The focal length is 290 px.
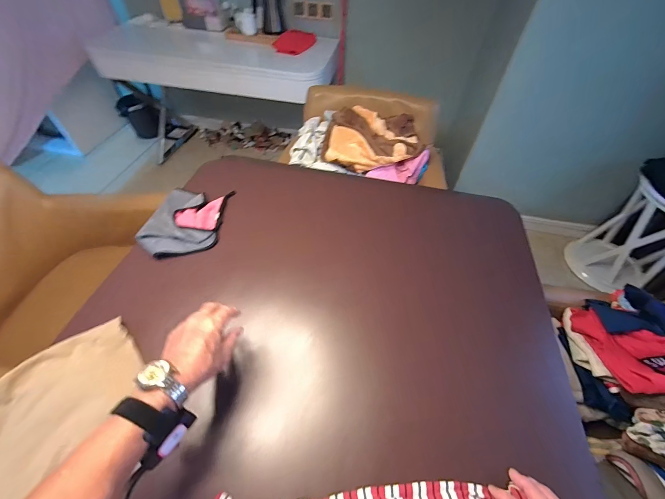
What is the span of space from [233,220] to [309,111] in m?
0.78

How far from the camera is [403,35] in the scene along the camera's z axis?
1.90 metres

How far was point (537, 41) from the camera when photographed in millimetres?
1323

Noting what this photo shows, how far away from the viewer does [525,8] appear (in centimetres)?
138.9

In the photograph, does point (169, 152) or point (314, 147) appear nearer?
point (314, 147)

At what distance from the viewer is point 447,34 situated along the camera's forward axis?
5.760 feet

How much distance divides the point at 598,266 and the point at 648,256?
20.1 centimetres

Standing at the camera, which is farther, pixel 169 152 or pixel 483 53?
pixel 169 152

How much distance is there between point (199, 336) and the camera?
405 mm

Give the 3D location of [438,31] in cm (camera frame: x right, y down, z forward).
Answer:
(65.5, -134.4, 177.5)

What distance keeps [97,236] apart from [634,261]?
265.0 centimetres

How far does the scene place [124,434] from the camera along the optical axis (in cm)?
30.8

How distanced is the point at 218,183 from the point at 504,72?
1644 millimetres

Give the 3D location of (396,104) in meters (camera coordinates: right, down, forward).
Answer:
(0.276, -0.630, 1.252)

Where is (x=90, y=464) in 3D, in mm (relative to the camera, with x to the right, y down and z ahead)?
(-238, 212, 284)

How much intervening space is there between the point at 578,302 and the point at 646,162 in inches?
41.34

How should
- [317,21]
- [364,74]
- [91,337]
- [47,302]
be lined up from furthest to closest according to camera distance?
[364,74] > [317,21] > [47,302] > [91,337]

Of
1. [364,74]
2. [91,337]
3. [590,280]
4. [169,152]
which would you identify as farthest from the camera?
[169,152]

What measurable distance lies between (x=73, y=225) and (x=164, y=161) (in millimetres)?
1415

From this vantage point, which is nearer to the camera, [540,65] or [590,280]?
[540,65]

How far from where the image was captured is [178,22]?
2.02m

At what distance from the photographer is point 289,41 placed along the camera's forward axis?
1756 mm

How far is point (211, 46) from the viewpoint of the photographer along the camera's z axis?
203.8 cm
